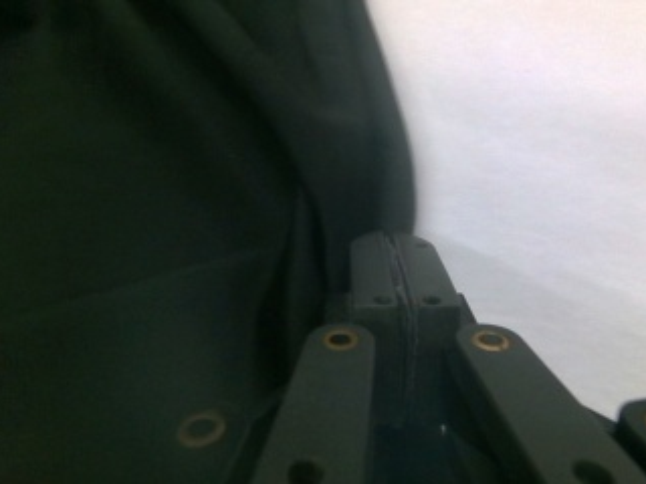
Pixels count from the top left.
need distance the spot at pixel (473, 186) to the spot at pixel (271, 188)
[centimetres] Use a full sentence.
The spot at pixel (271, 188) lies at a distance from the spot at pixel (473, 186) of about 6.8 cm.

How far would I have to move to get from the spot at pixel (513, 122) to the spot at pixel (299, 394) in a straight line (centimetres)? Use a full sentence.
A string stretched from the spot at pixel (513, 122) to the spot at pixel (299, 394) would measure 12.1 cm.

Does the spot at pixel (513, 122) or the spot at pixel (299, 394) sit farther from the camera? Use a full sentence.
Between the spot at pixel (513, 122) and the spot at pixel (299, 394), the greater distance from the camera belongs to the spot at pixel (513, 122).

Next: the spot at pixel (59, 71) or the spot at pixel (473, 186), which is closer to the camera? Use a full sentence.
Between the spot at pixel (59, 71) and the spot at pixel (473, 186), the one more in the foreground is the spot at pixel (473, 186).

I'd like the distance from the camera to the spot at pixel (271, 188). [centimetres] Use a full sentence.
The spot at pixel (271, 188) sits 15.4 cm from the camera.

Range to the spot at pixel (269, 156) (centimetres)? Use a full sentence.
From the lens, the spot at pixel (269, 156) is about 15.6 cm away.

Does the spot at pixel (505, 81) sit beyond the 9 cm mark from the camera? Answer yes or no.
Yes.

